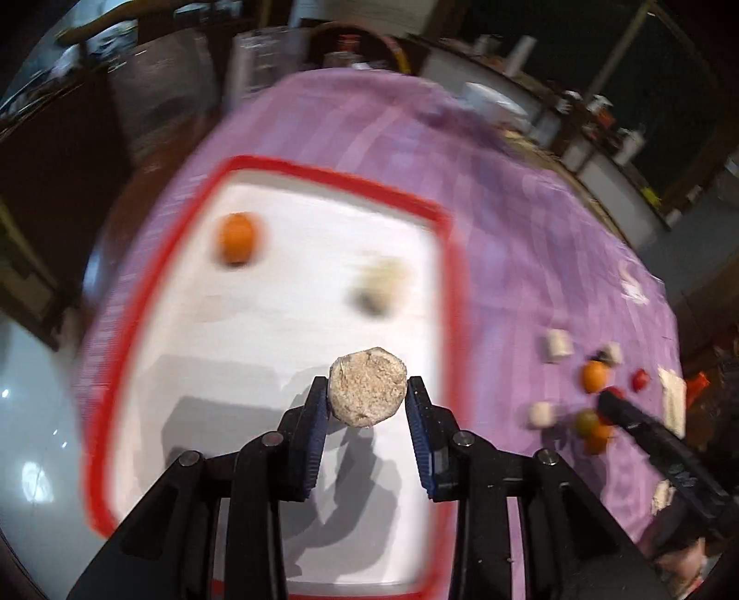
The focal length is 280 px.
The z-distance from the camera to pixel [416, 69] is 110.0 cm.
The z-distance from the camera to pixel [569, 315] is 26.2 cm.
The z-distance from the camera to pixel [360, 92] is 28.6 cm.
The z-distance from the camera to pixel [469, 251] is 26.2 cm.
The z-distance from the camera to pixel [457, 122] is 35.3 cm.
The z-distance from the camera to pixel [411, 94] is 31.4 cm.
